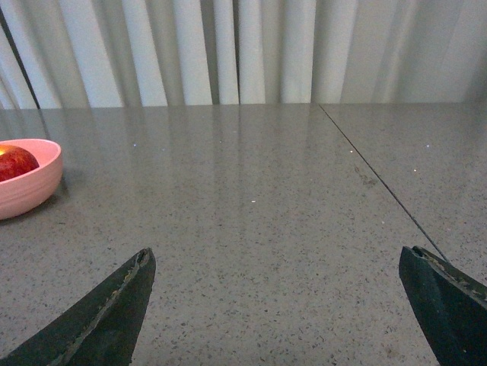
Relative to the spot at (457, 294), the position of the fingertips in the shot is higher.
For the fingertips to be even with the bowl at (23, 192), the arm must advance 7.4 inches.
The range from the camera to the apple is 13.1 inches.
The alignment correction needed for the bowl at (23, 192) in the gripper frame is 9.3 inches to the left and 3.6 inches down.
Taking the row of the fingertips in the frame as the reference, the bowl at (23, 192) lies above it.
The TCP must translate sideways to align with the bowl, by 9.3 inches to the left.
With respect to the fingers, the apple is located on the left.
